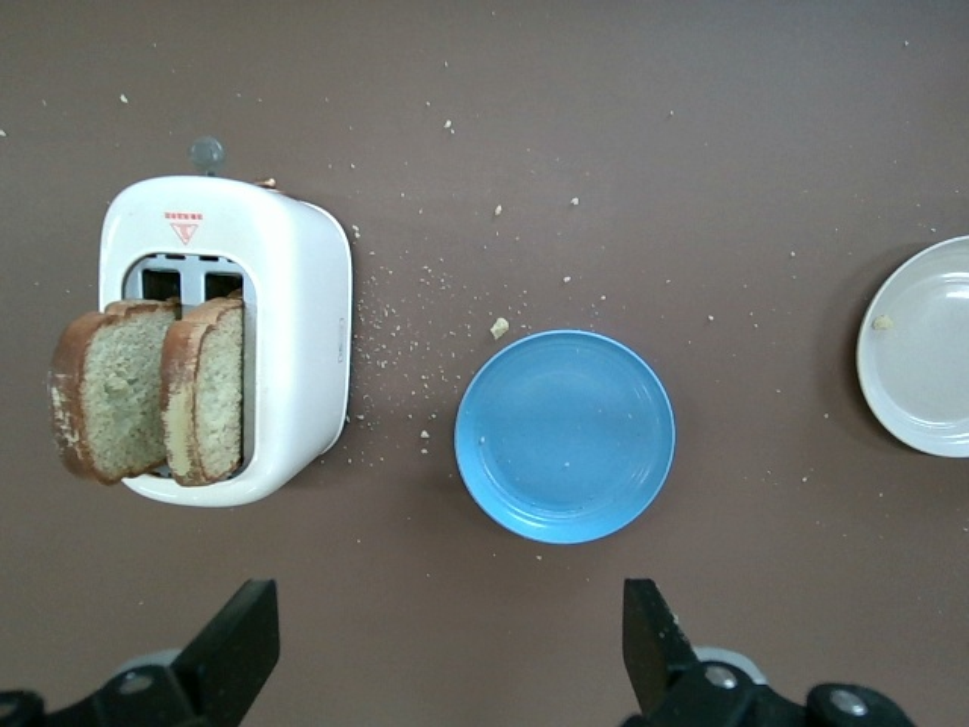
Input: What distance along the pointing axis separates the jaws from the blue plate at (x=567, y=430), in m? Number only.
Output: 0.378
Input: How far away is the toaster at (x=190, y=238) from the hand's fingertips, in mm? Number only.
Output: 308
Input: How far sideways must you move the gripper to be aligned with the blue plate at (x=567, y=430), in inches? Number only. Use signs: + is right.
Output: 3.2
